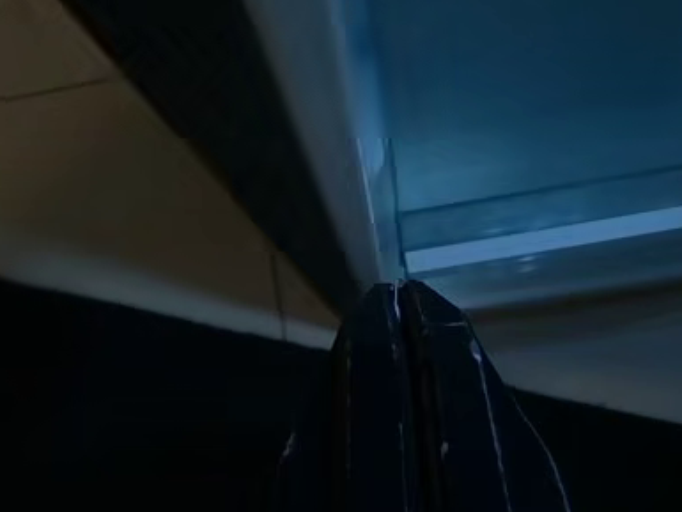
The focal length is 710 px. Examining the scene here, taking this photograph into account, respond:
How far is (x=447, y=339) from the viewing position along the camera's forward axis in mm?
84

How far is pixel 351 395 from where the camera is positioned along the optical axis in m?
0.08

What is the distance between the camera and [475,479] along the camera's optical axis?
69 millimetres

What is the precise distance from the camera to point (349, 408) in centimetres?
7.8

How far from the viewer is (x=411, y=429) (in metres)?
0.07

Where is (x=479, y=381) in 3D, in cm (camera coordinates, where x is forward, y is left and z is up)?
(7.8, -1.5, -1.4)

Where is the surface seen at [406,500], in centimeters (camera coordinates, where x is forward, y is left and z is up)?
(6.8, -0.6, -2.3)

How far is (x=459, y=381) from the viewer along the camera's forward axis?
7.9 centimetres

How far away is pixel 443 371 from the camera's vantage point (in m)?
0.08

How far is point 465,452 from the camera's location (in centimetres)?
7.1

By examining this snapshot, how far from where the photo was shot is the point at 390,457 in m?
0.07
